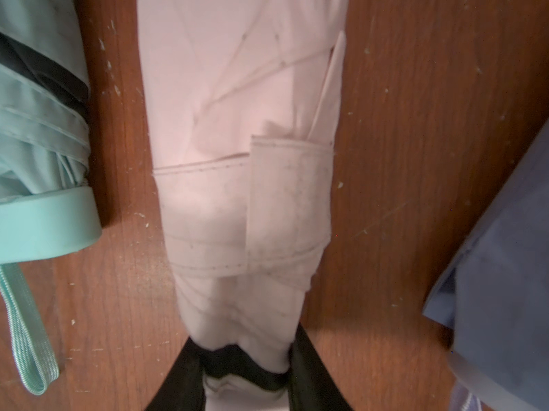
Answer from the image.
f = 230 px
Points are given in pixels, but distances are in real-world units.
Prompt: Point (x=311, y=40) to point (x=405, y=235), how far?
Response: Measured point to point, point (x=311, y=40) and point (x=405, y=235) are 8.7 centimetres apart.

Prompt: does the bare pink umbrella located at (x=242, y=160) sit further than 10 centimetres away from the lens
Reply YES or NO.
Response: NO

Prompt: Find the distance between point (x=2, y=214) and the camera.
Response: The range from the camera to point (x=2, y=214) is 7.5 centimetres.

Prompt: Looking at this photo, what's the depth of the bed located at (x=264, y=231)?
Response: No bed in view, so I can't say.

